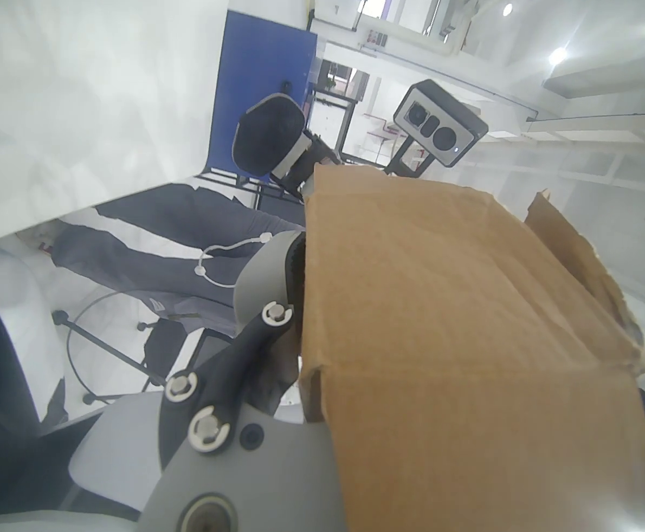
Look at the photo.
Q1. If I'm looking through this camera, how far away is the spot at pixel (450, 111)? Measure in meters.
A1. It's about 0.192 meters away.

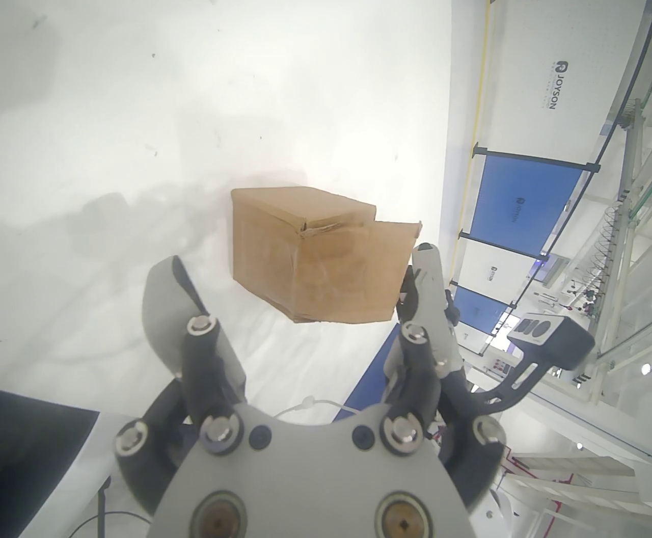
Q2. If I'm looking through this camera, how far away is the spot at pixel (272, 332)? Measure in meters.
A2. It's about 0.290 meters away.

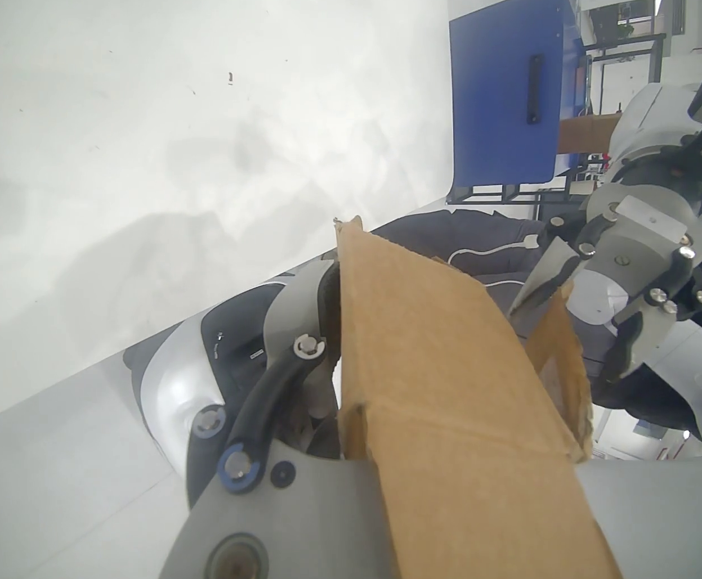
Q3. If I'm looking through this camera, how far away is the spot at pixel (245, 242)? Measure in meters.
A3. It's about 0.299 meters away.

